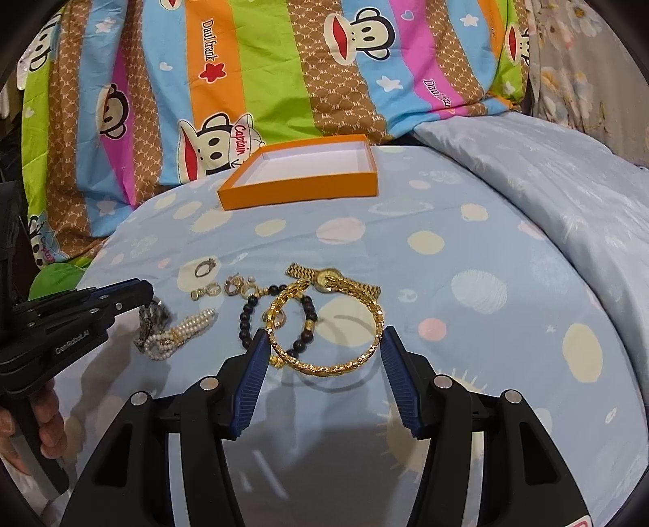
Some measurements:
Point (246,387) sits 79 millimetres from the camera.
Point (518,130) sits 415 millimetres from the camera.
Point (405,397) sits 78 millimetres from the camera.
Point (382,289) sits 187 millimetres from the camera.
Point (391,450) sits 106 millimetres from the camera.
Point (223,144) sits 478 millimetres from the camera.
